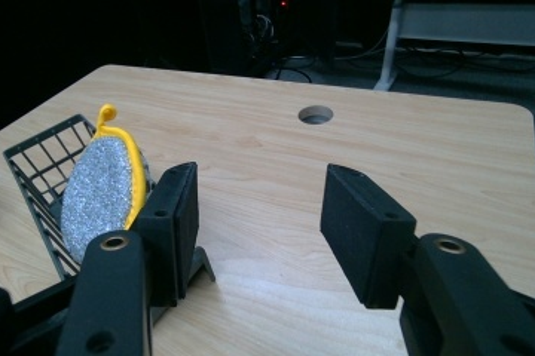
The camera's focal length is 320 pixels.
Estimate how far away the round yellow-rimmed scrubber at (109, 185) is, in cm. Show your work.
Actual size: about 10.9 cm
Edge pixels: (75, 259), (132, 136)
Size in the image = sqrt((132 - 75)^2 + (259 - 136)^2) = 136 px
Distance = focal length * actual size / size in the image = 320 * 10.9 / 136 = 25.6 cm
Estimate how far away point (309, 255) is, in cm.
30.3
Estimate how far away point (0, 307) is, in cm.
5.5
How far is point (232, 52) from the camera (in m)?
1.59
